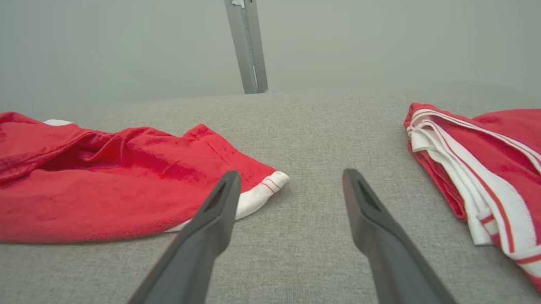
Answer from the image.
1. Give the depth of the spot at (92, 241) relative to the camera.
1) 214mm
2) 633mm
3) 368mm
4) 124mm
1)
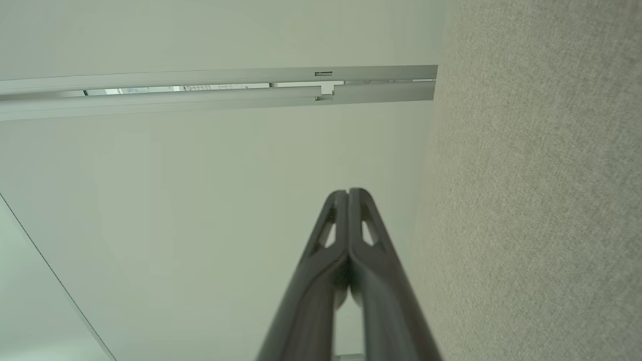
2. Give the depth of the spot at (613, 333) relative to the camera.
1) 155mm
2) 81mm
1)
